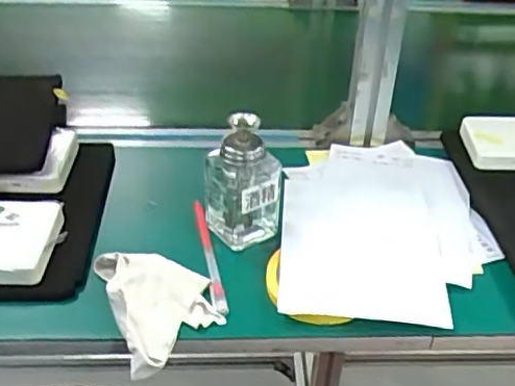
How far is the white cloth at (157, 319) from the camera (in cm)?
53.9
